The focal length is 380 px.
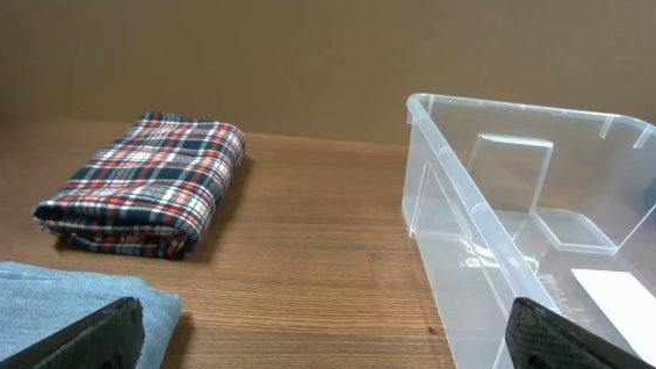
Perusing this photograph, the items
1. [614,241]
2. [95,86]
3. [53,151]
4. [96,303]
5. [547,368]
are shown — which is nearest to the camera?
[547,368]

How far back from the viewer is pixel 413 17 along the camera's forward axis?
533mm

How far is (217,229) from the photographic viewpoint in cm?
39.7

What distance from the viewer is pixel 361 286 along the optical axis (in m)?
0.344

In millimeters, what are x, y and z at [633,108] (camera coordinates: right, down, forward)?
(502, -125, 611)

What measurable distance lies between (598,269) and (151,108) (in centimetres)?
63.8

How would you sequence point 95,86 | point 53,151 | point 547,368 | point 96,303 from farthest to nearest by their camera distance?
point 95,86
point 53,151
point 96,303
point 547,368

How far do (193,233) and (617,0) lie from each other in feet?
2.084

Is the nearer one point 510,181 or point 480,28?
point 510,181

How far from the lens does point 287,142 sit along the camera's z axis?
603mm

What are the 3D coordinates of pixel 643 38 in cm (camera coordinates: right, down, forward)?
(46.9, -21.6, 55.2)

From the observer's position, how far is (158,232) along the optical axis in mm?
332

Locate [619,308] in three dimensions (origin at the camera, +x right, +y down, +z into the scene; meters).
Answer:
(0.270, 0.114, 0.345)

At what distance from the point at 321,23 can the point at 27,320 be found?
47.1cm

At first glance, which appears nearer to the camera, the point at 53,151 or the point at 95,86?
the point at 53,151

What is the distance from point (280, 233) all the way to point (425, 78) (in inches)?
13.58

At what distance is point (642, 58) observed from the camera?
568 mm

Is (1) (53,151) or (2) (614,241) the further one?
(1) (53,151)

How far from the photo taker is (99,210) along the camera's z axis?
0.324 m

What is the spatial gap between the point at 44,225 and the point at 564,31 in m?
0.690

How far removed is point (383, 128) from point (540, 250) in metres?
0.302

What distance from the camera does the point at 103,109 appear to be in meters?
0.597

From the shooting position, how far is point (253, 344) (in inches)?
11.10
